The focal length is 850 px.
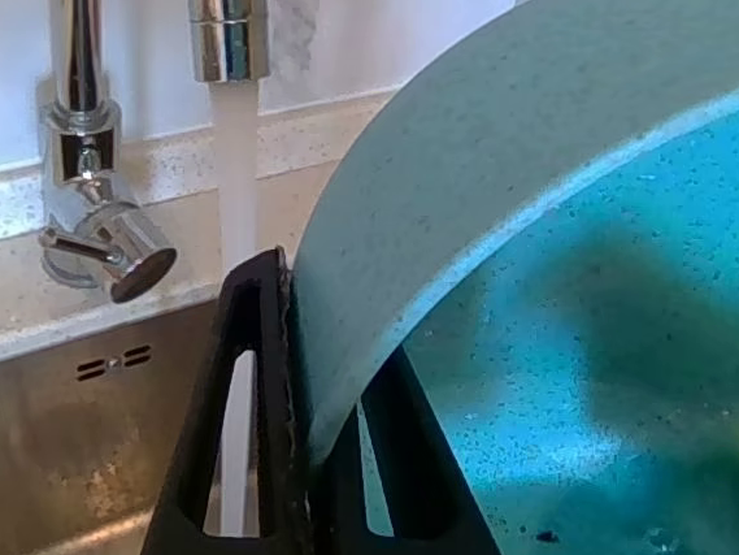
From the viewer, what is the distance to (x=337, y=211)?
0.124m

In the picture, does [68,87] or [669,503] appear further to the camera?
[68,87]

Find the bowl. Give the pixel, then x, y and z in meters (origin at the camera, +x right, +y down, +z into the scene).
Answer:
(674, 230), at (0.054, -0.008, 0.167)

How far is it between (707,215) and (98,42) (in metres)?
0.361

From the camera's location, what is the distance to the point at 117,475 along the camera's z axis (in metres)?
0.598

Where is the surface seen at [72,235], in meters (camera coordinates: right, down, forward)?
(-0.178, -0.025, 0.482)

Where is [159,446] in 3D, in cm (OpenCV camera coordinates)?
(-15.7, 12.6, 60.6)

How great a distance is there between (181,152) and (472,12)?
267 millimetres

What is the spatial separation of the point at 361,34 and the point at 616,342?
20.42 inches

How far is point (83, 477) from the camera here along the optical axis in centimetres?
57.7

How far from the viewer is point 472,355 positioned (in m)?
0.173

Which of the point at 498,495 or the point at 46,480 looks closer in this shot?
the point at 498,495

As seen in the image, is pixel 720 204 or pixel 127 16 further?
pixel 127 16

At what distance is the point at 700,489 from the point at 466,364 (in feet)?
0.162

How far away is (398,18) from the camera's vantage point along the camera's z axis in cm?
66.7

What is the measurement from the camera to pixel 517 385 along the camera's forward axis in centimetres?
17.8

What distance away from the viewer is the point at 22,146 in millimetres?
516

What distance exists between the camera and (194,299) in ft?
1.825
